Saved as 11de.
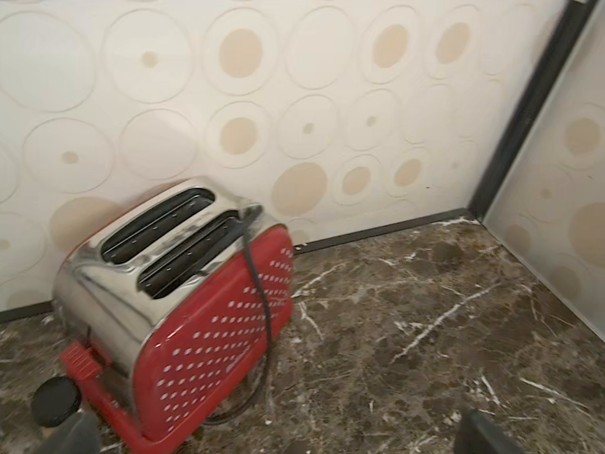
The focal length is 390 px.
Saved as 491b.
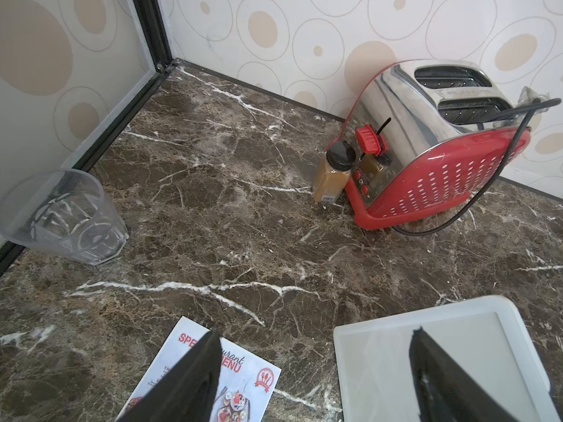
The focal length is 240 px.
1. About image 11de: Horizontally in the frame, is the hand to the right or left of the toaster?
right
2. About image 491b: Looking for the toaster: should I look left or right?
right
